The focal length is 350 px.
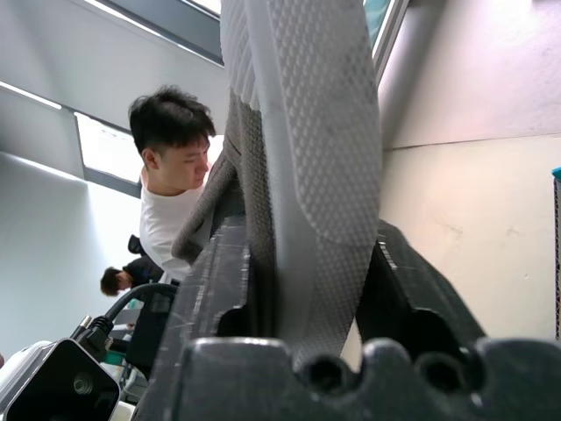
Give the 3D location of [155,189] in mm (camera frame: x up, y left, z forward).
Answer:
(55, 320, 914)

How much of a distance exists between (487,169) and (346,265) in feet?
0.941

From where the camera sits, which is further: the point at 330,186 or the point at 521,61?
the point at 521,61

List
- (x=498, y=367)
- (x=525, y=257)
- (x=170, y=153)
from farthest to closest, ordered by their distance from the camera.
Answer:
(x=170, y=153) → (x=525, y=257) → (x=498, y=367)

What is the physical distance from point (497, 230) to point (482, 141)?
9.0cm

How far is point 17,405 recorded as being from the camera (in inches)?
5.14

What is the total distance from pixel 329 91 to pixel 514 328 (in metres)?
0.244

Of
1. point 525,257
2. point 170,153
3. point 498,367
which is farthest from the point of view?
point 170,153

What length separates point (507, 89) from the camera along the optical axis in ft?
0.992

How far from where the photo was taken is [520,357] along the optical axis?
0.183 feet

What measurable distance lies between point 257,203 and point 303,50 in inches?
1.16

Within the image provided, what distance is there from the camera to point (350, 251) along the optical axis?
64 mm

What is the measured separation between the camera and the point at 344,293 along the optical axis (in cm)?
6.8

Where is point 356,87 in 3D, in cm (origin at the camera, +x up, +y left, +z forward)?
(2.2, -1.4, 6.2)

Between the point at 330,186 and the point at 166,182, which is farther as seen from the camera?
the point at 166,182

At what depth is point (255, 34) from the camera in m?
0.062

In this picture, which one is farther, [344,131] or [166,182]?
[166,182]

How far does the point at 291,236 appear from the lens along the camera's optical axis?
6.3 cm

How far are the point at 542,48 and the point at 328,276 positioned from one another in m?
0.336

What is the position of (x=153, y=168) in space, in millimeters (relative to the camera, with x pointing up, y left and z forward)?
(106, 316, 890)

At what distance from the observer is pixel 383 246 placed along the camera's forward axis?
0.234 feet

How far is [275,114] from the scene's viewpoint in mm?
61

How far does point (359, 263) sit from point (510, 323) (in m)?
0.227
